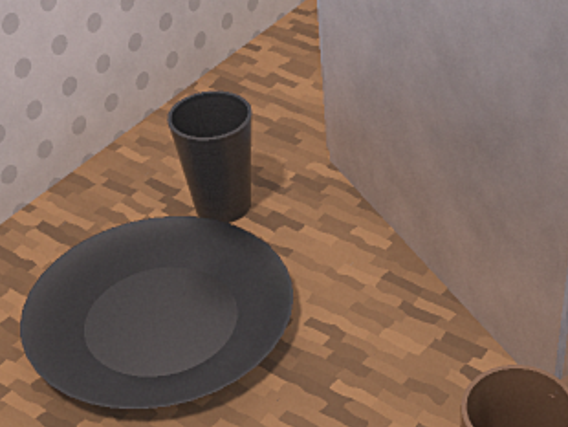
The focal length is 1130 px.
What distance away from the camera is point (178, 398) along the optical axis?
0.774 meters

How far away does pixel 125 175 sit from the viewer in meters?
1.001

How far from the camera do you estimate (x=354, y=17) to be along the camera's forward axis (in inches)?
33.29

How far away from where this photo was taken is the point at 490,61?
2.260 feet

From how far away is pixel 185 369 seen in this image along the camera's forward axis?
0.815m

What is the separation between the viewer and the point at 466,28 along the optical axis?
70.1cm
